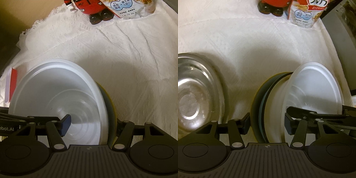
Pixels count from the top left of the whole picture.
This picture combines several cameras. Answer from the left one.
### Could you check if the red box at pixel 12,85 is closer to the camera than 600 mm?
Yes.

### How far is the surface at 56,97 from where the picture was taken? Report lengths in mm. Roughly is fine.
The camera is 154 mm from the surface at 56,97.

### Can you tell how far the surface at 33,101 is from the camera? Report lengths in mm. Roughly is fine.
134 mm.

### If I'm looking through this camera, how far away is the surface at 34,74? Report lengths in mm. Roughly is fine.
About 119 mm from the camera.

### In this picture, how far from the camera is the surface at 37,77? Report lengths in mm. Roughly is fine.
Around 124 mm.

### The surface at 41,37 is how far from the camera? Report lengths in mm. Roughly is fine.
387 mm, roughly.

### What's the depth to the surface at 66,44? Report lengths in mm. Roughly is fine.
Around 329 mm.

### Determine whether the surface at 166,119 is positioned at a distance of less than 80 mm from the camera.
No.

